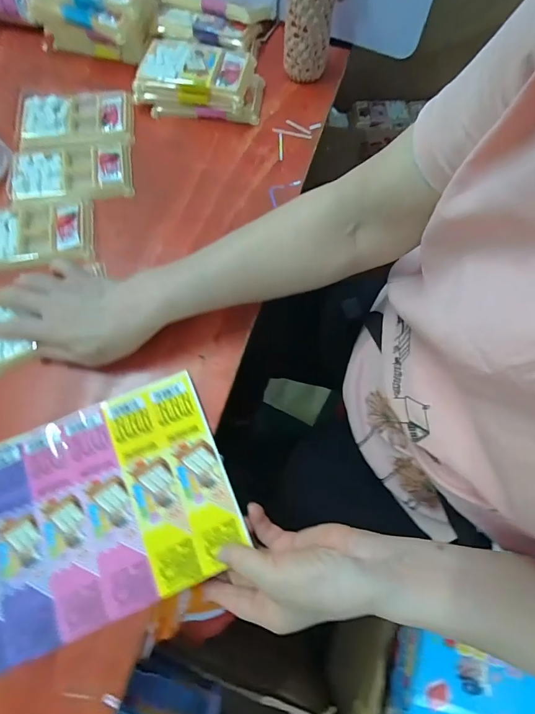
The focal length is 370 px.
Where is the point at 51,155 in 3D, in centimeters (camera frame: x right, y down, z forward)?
(-25.7, -23.9, 45.1)

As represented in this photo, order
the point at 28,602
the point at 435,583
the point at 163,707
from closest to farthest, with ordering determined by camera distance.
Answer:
the point at 435,583 < the point at 28,602 < the point at 163,707

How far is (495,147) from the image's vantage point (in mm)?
204

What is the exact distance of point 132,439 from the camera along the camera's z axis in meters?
0.339

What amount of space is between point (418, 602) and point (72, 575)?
10.66 inches

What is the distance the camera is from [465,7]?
767 millimetres

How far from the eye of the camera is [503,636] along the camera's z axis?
24.9 cm

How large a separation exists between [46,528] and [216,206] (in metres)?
0.384

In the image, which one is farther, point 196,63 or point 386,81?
point 386,81

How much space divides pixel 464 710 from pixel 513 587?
18.42 inches

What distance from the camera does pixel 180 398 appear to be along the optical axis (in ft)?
1.167

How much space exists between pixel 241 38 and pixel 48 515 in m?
0.605

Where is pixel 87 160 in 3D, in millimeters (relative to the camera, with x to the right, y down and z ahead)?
(-221, -241, 465)

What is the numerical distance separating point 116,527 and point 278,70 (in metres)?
0.597

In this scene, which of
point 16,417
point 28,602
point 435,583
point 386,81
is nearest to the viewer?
point 435,583

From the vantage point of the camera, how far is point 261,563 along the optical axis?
0.282 meters

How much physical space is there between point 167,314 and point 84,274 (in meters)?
0.109

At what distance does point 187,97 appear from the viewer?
0.470 metres

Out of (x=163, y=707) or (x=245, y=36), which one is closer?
(x=163, y=707)

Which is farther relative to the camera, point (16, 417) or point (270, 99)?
point (16, 417)

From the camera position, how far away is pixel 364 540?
0.284m

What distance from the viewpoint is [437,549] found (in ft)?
0.946

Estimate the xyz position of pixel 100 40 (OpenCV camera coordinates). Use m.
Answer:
(-0.221, -0.419, 0.504)
